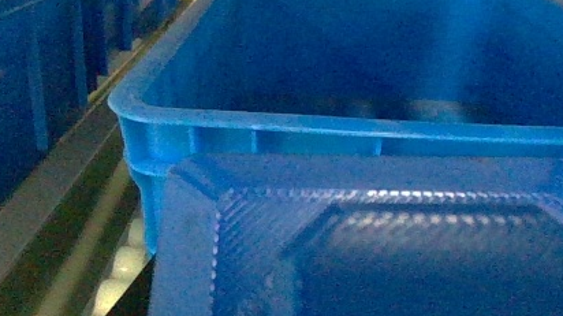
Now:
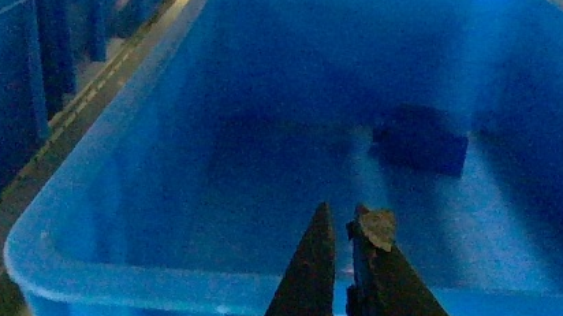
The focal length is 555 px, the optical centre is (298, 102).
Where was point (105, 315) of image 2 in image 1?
[174, 145]
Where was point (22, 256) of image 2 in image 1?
[120, 102]
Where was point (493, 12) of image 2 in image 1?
out of view
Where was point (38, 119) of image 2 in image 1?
[80, 92]
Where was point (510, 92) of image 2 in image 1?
[488, 66]
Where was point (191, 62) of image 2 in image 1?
[215, 28]
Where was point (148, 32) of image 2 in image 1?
[167, 29]
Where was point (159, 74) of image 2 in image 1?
[193, 26]
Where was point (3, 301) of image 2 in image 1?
[64, 218]
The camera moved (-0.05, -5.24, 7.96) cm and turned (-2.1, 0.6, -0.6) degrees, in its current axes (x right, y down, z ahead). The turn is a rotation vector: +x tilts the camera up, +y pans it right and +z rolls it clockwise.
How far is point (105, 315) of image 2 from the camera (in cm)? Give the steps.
In image 1: (174, 145)
Lens distortion: small
Corrected for the turn = (174, 145) rotated by (2.1, -0.6, 0.6) degrees = (168, 123)
Shift in y = 123 - 315 = -192 px
Pixels from centre = 123 - 102 = 21 px
Depth = (focal length × move down - pixels from centre × move ahead) / shift = (555 × (-5.24) - 21 × 7.96) / (-192) = (-2908.2 - 167.16) / (-192) = -3075.36 / (-192) = 16.0 cm
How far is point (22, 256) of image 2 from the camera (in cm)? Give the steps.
In image 1: (120, 102)
Lens distortion: small
Corrected for the turn = (120, 102) rotated by (2.1, -0.6, 0.6) degrees = (114, 80)
Shift in y = 80 - 256 = -176 px
Pixels from centre = 80 - 102 = -22 px
Depth = (focal length × move down - pixels from centre × move ahead) / shift = (555 × (-5.24) - (-22) × 7.96) / (-176) = (-2908.2 - (-175.12)) / (-176) = -2733.08 / (-176) = 15.5 cm
